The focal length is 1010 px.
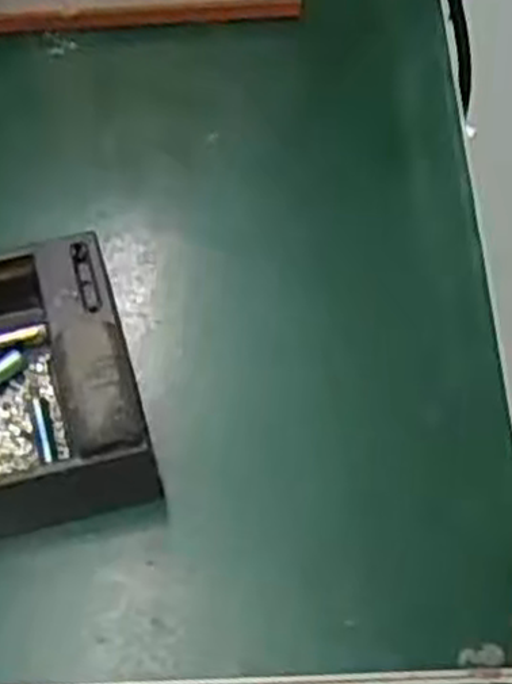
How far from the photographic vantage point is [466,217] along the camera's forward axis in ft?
1.109

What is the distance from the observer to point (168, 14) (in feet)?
1.255

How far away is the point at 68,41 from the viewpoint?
381 millimetres

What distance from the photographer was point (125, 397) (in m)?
0.267

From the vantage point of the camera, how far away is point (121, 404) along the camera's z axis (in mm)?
266

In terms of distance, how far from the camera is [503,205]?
92.8 centimetres

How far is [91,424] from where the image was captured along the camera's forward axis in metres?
0.263

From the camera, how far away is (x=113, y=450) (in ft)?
0.864
